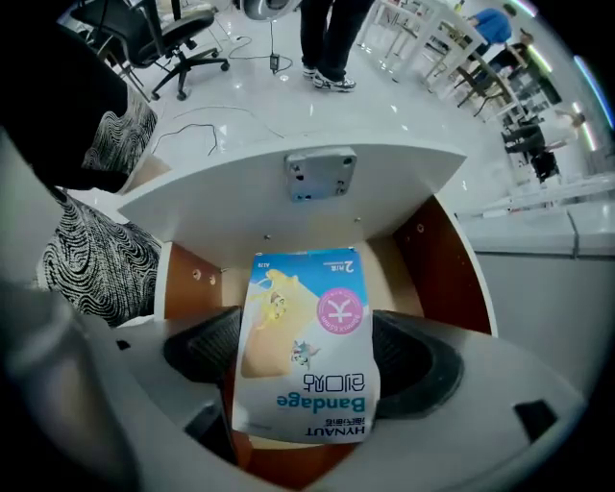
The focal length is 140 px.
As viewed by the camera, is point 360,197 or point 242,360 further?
point 360,197

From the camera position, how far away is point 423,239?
152 millimetres

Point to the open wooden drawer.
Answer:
(441,258)

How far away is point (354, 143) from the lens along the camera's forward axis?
0.234 ft

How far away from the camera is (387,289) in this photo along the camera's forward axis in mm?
175

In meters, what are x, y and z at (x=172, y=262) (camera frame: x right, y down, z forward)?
(-0.126, 0.023, 0.110)

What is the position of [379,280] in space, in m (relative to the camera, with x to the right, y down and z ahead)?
(0.105, 0.057, 0.182)

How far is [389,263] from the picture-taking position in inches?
7.52

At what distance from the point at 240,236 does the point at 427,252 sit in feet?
0.717

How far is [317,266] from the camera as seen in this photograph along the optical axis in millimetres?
101

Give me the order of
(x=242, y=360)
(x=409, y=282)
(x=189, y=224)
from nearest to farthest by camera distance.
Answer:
(x=242, y=360), (x=189, y=224), (x=409, y=282)

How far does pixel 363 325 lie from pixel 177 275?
165 millimetres

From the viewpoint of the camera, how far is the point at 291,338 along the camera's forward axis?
74 millimetres

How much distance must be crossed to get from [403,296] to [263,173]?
8.68 inches

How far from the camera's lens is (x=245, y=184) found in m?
0.086

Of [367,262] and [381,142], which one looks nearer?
[381,142]

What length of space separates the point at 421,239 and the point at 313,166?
0.559 ft

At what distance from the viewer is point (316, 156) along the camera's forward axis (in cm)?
7.2
